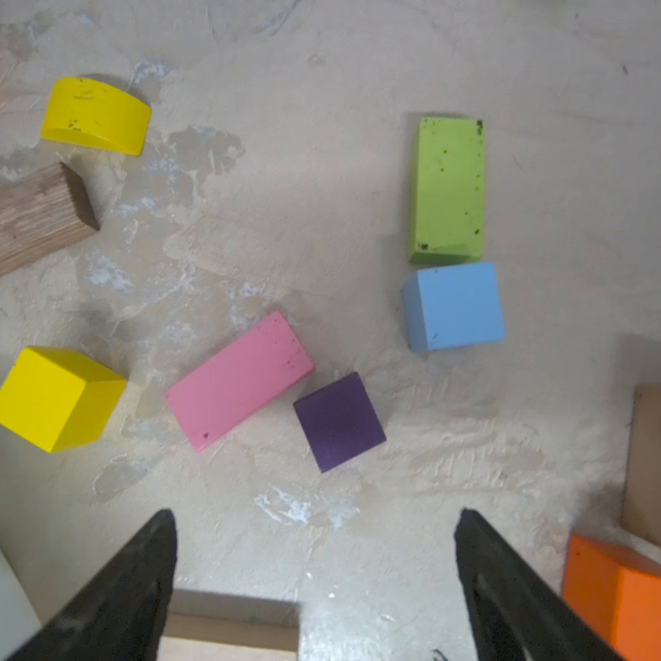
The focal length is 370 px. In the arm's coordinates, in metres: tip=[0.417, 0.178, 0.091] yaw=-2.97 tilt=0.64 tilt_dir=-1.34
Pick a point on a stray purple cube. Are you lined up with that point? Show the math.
Stray purple cube: pixel (339, 420)
Spot straight below the gripper: (326, 479)
Offset right in the image ≈ 0.005 m
Offset up in the image ≈ 0.025 m
Image right, in the arm's axes = (cos(yaw), sin(yaw)) = (cos(-2.97), sin(-2.97)) = (-0.985, -0.171)
Image up, in the arm's axes = (-sin(yaw), cos(yaw)) = (0.171, -0.985)
Move = offset right × image right + offset up × image up = 0.005 × (-0.985, -0.171) + 0.025 × (0.171, -0.985) = (-0.001, -0.025) m
Target = tip + move = (0.417, 0.178) + (-0.001, -0.025) = (0.416, 0.153) m
Distance to move = √((-0.001)² + (-0.025)²) = 0.025 m
Lined up (within 0.02 m)? 0.025 ≥ 0.02, so no
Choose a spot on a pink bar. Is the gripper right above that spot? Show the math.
Pink bar: pixel (237, 380)
Spot straight below the gripper: (326, 479)
Offset right in the image ≈ -0.038 m
Offset up in the image ≈ 0.040 m
Image right, in the arm's axes = (cos(yaw), sin(yaw)) = (cos(-2.97), sin(-2.97)) = (-0.985, -0.171)
Image up, in the arm's axes = (-sin(yaw), cos(yaw)) = (0.171, -0.985)
Move = offset right × image right + offset up × image up = -0.038 × (-0.985, -0.171) + 0.040 × (0.171, -0.985) = (0.044, -0.033) m
Target = tip + move = (0.417, 0.178) + (0.044, -0.033) = (0.461, 0.145) m
Distance to move = √(0.044² + (-0.033)²) = 0.055 m
Lined up (within 0.02 m)? 0.055 ≥ 0.02, so no
